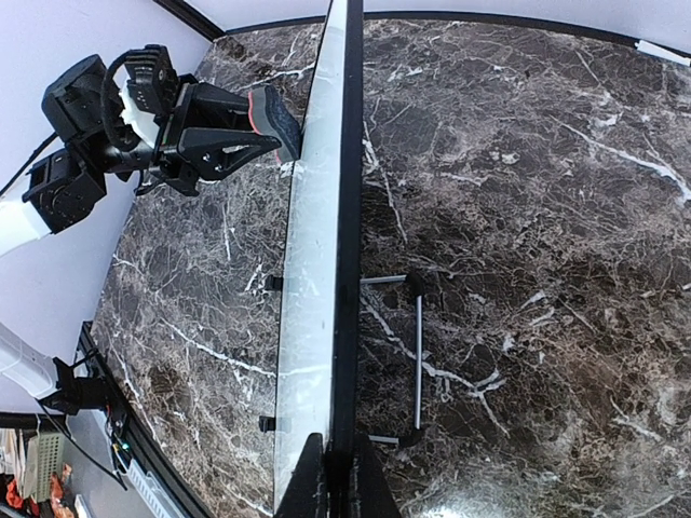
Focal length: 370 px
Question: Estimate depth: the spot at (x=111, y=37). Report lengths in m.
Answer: 0.549

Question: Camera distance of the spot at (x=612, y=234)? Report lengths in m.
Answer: 0.243

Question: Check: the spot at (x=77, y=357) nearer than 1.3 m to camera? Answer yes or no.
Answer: Yes.

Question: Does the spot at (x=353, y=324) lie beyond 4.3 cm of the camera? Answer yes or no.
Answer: Yes.

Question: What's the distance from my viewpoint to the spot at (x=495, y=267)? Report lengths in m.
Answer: 0.294

